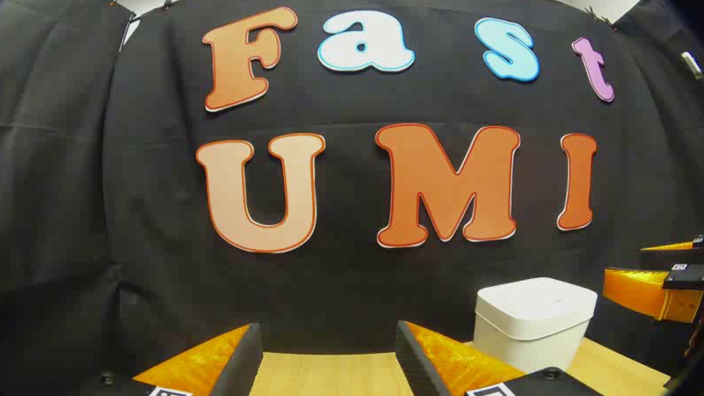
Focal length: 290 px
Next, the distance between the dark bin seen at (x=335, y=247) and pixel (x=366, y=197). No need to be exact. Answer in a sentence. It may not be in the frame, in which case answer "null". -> null
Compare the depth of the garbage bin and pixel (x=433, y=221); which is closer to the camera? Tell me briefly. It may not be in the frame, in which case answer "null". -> The garbage bin, by the look of it.
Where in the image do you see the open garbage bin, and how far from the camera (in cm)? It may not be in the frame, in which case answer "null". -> null
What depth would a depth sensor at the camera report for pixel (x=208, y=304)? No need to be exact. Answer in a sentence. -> It's about 61 cm away.
